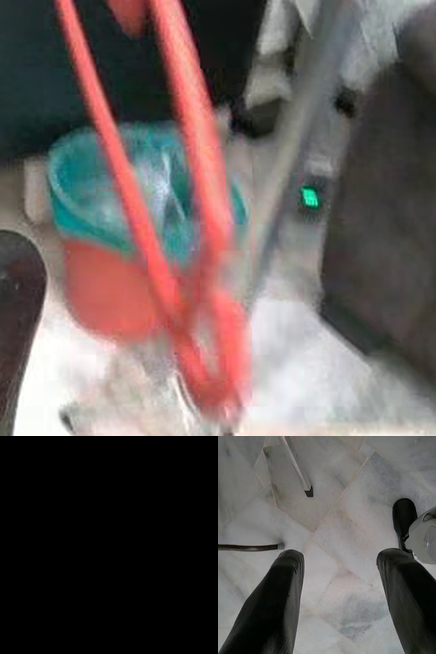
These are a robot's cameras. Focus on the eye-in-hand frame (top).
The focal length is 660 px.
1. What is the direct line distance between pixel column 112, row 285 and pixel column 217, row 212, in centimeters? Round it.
77 cm
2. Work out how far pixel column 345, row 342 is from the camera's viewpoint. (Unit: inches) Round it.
44 in
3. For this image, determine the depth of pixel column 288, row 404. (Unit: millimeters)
994 mm
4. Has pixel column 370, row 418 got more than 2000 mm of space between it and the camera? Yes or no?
no
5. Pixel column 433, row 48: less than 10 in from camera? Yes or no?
no
